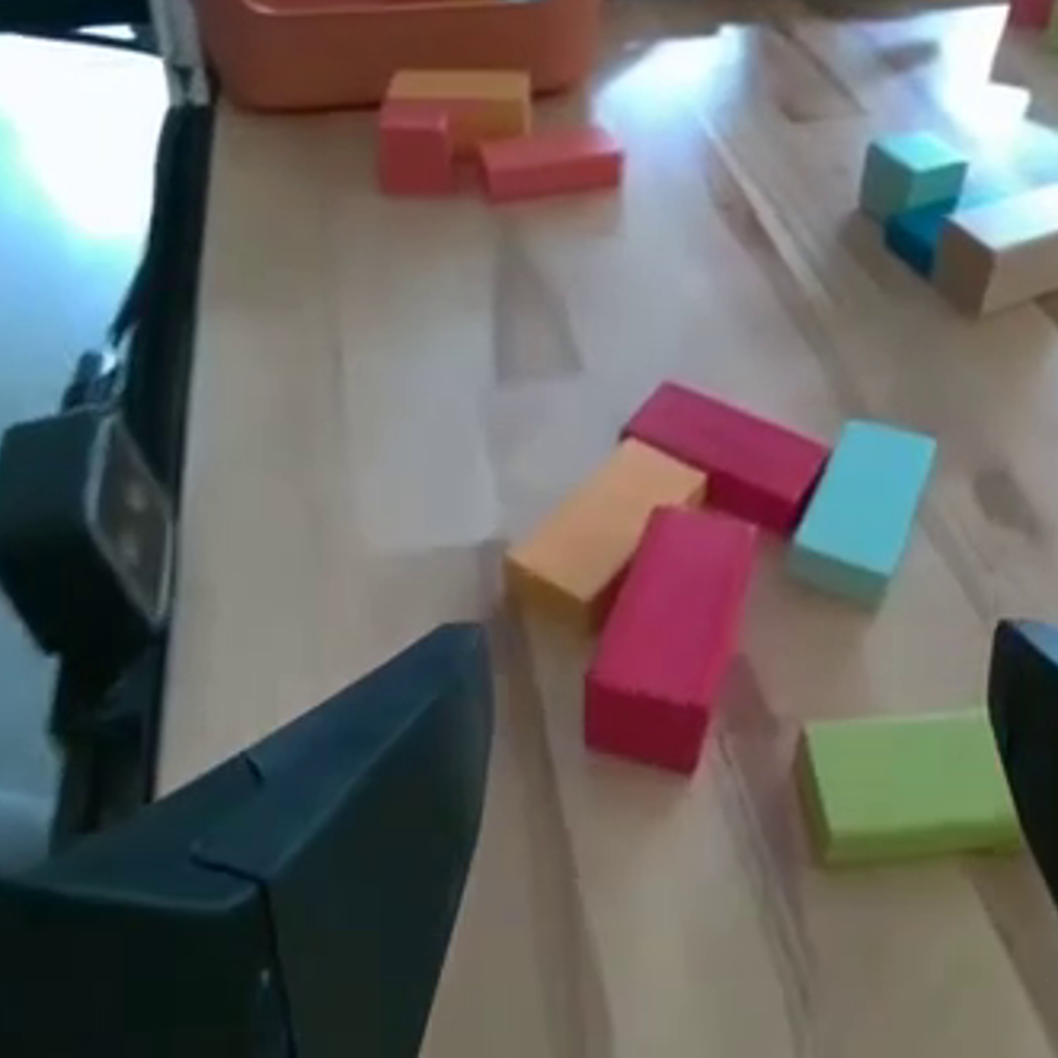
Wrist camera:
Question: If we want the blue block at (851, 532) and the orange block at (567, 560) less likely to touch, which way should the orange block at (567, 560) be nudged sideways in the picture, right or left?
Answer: left

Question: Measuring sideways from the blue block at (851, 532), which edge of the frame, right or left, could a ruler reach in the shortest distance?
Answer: right

